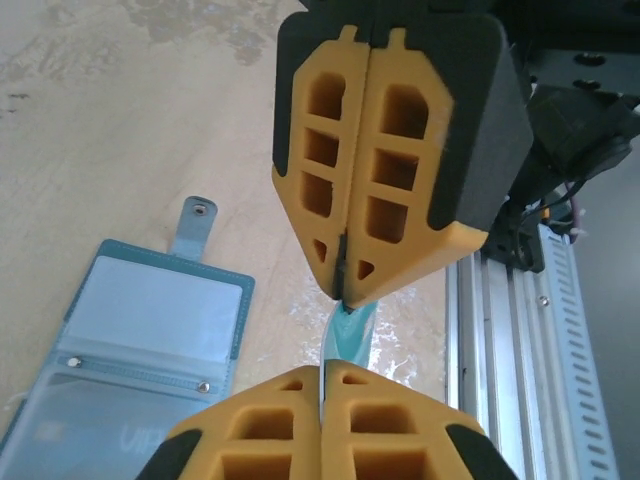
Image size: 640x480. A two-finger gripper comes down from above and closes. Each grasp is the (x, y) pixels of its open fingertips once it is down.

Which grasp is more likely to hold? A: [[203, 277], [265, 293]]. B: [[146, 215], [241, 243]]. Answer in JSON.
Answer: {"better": "B", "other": "misses"}

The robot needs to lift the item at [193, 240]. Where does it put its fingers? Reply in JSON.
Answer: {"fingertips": [[164, 220], [225, 238]]}

